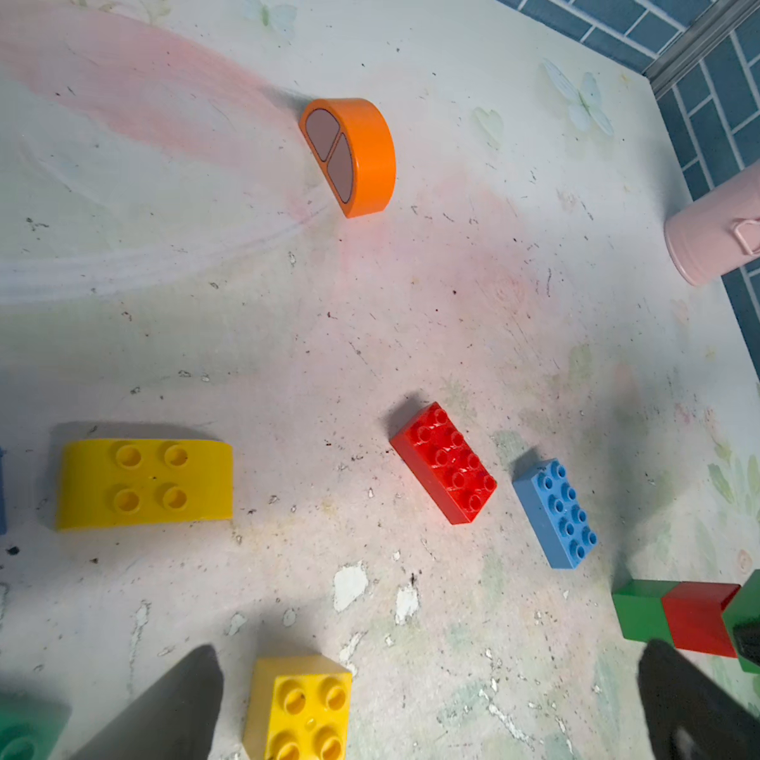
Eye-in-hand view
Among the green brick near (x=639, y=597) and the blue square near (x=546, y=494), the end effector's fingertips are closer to the blue square.
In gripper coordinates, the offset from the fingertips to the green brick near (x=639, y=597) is 15.2 cm to the right, 16.6 cm down and 15.4 cm forward.
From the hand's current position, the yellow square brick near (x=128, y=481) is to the left.
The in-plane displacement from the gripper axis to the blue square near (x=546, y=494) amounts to 7.8 cm to the right and 9.1 cm down.
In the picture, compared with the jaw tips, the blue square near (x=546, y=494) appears higher.
